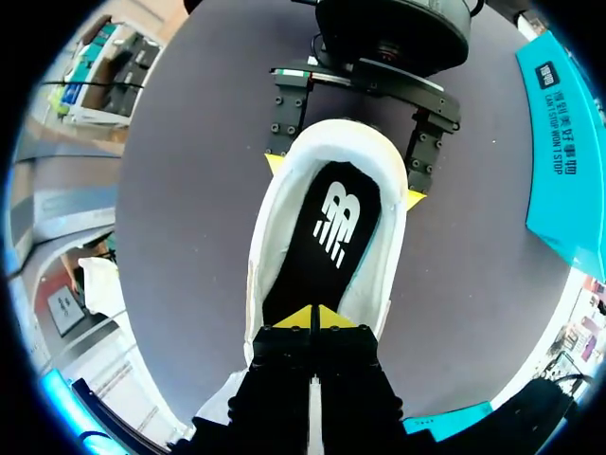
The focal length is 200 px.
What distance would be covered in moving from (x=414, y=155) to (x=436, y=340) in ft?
0.756

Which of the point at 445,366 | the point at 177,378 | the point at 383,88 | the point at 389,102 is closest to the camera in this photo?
the point at 383,88

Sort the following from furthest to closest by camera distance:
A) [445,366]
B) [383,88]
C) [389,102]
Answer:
1. [445,366]
2. [389,102]
3. [383,88]

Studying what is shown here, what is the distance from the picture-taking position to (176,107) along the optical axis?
182 mm

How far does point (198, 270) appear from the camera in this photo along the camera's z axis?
215 millimetres

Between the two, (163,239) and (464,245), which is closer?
(464,245)

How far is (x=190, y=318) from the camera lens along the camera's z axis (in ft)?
0.764

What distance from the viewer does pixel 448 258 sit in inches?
7.18

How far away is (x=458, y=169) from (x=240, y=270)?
263 millimetres

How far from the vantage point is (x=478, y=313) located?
189 millimetres

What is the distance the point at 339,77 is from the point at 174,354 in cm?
47.2

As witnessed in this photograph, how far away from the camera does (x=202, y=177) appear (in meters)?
0.194

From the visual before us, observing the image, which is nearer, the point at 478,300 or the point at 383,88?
the point at 383,88

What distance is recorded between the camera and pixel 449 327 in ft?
0.644

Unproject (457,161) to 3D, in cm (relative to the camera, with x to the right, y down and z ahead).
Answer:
(15.1, -7.6, 16.3)

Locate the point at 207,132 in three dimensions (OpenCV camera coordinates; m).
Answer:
(-0.125, -0.116, 0.185)

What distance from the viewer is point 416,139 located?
0.115m

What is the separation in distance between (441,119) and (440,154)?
0.082 metres

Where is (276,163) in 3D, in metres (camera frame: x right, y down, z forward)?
(-0.029, -0.050, 0.134)

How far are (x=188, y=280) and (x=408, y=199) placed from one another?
26.5cm

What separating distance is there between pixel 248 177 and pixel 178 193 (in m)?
0.103

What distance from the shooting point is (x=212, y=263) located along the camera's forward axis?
0.692 ft

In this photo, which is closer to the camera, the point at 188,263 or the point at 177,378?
the point at 188,263
